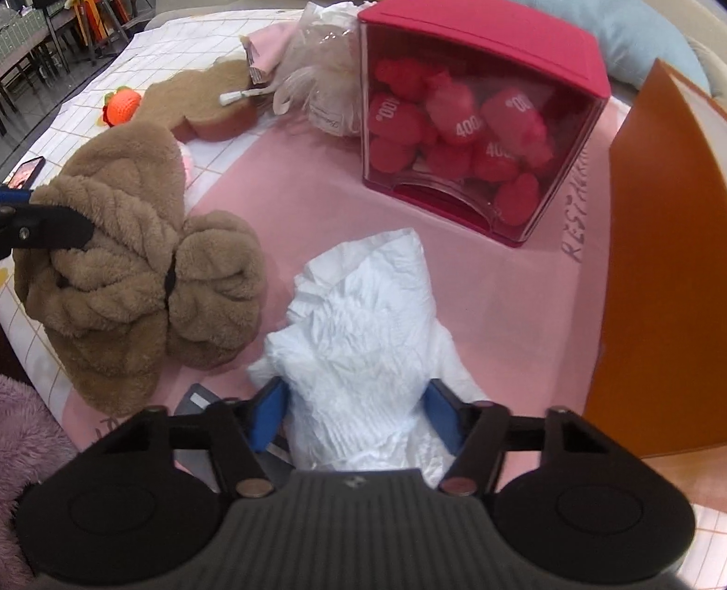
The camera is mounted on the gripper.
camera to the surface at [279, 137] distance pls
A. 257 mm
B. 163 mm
A

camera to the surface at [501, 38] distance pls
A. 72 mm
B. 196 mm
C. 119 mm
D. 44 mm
C

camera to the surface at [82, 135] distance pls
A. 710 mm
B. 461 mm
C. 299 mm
C

